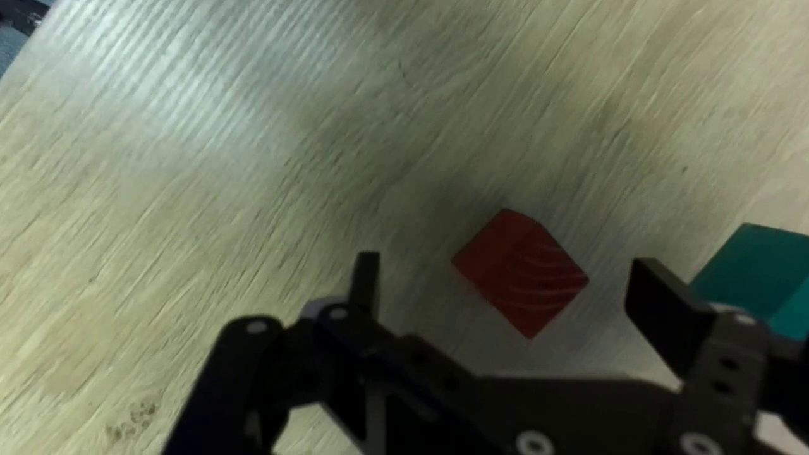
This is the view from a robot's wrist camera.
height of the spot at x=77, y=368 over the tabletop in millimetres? 0 mm
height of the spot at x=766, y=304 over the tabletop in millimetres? 43 mm
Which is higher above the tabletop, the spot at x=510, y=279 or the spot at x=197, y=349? the spot at x=510, y=279
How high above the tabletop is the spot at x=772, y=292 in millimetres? 41 mm
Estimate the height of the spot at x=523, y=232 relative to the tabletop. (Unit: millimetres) 34 mm
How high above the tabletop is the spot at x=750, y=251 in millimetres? 16 mm
